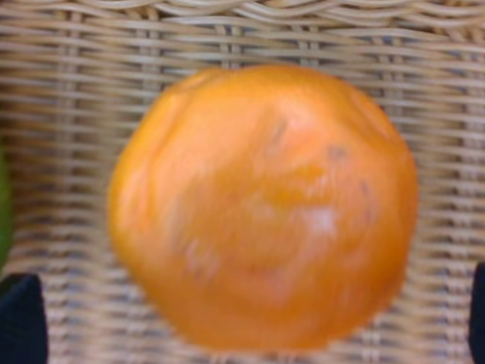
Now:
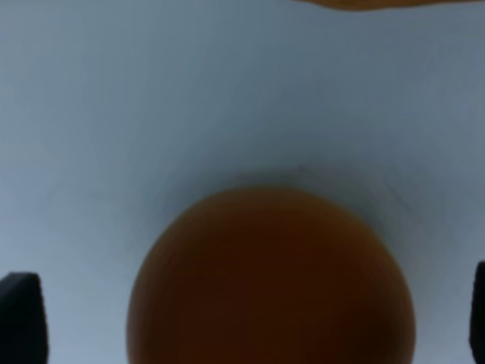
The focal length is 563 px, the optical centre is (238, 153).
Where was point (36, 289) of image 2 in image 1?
on the gripper
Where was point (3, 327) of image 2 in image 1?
on the gripper
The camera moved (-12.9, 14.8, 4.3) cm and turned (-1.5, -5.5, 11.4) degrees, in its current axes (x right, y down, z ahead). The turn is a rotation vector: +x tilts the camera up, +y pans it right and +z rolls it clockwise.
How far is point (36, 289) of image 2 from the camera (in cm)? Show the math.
In image 1: it moves with the camera, so can't triangulate
Estimated depth ~ 11.6 cm
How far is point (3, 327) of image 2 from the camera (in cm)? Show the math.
In image 1: it moves with the camera, so can't triangulate
Estimated depth ~ 10.2 cm
